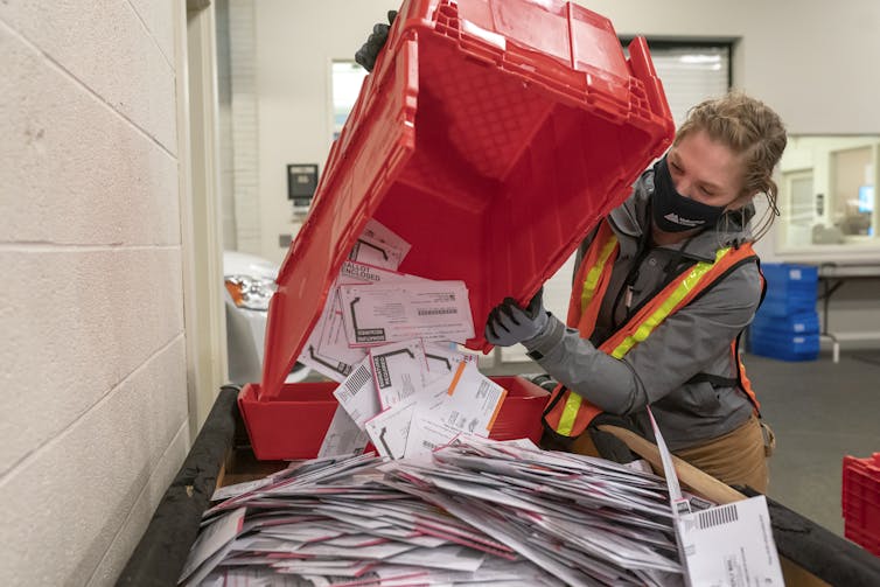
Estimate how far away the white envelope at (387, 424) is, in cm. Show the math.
Endpoints: (409, 397), (396, 459)
Real span ≈ 10.4 cm
Span in pixels = √((409 - 396)² + (459 - 397)²) = 63 px
Focal length ≈ 650 px
Distance = focal length · real span / span in pixels = 650 · 10.4 / 63 = 107.3 cm
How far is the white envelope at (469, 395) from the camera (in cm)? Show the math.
Endpoints: (473, 364), (448, 425)
Real span ≈ 11.9 cm
Span in pixels = √((473 - 448)² + (425 - 364)²) = 66 px
Distance = focal length · real span / span in pixels = 650 · 11.9 / 66 = 117.2 cm
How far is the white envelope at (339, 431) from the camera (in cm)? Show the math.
Endpoints: (342, 406), (320, 458)
Real span ≈ 10.2 cm
Span in pixels = √((342 - 320)² + (458 - 406)²) = 56 px
Distance = focal length · real span / span in pixels = 650 · 10.2 / 56 = 118.4 cm
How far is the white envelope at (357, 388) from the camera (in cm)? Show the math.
Endpoints: (369, 356), (333, 394)
Real span ≈ 9.0 cm
Span in pixels = √((369 - 333)² + (394 - 356)²) = 52 px
Distance = focal length · real span / span in pixels = 650 · 9.0 / 52 = 112.5 cm
